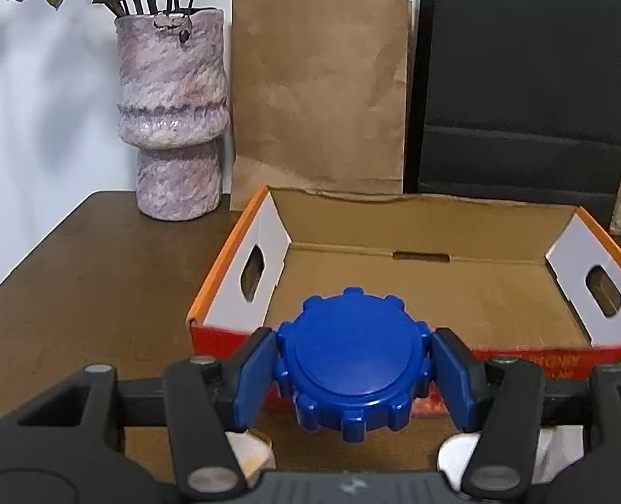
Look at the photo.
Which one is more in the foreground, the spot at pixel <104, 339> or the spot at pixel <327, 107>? spot at pixel <104, 339>
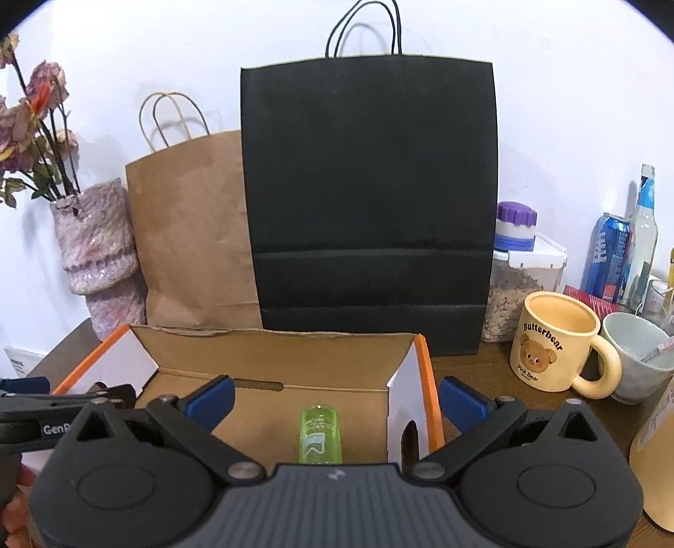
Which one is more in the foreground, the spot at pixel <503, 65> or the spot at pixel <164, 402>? spot at pixel <164, 402>
